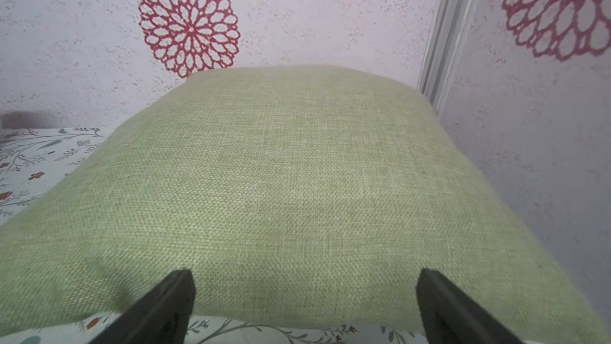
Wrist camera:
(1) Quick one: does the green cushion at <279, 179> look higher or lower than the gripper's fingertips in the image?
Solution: Higher
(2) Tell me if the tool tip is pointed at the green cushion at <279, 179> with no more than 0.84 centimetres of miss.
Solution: Nope
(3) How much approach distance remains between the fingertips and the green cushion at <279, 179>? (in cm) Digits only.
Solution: 7.6
